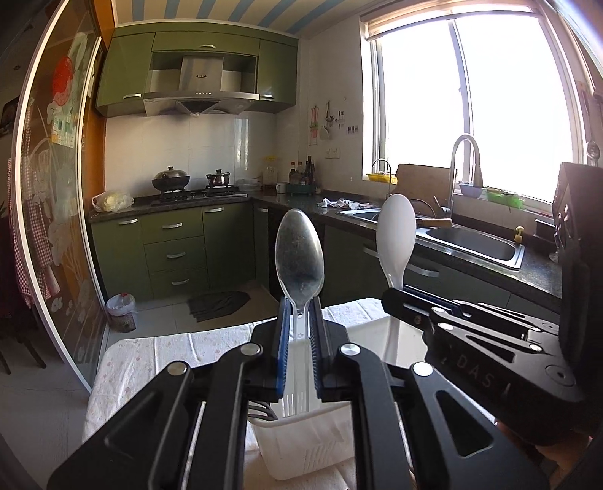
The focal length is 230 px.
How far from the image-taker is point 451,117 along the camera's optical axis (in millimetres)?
989

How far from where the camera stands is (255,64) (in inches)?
62.66

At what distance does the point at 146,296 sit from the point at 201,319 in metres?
0.493

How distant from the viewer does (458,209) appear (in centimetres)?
98.6

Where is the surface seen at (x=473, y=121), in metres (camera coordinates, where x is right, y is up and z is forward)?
(0.947, 0.681, 0.888)

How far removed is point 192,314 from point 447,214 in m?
1.743

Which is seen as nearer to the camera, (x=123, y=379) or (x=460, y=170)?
(x=123, y=379)

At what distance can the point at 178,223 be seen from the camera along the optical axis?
1502 millimetres

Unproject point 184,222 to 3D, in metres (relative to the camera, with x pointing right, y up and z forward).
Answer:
(-0.835, 0.161, 1.527)

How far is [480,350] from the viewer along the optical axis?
62 mm

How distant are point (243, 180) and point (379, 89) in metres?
1.489

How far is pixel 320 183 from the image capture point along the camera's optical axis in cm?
191.8

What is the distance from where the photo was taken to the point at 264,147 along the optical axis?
7.439 ft

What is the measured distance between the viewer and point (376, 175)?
1.425 m

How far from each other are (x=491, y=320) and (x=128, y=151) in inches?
92.70

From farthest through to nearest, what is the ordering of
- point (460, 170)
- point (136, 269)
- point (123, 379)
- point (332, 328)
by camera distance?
1. point (136, 269)
2. point (460, 170)
3. point (123, 379)
4. point (332, 328)

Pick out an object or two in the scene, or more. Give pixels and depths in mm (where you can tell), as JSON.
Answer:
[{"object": "clear plastic spoon", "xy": [299, 260]}, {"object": "white spoon", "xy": [396, 234], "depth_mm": 157}, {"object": "sink counter", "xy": [471, 241], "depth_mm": 834}, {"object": "white slotted basket", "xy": [300, 443], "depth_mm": 110}]

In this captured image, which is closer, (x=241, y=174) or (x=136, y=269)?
(x=136, y=269)
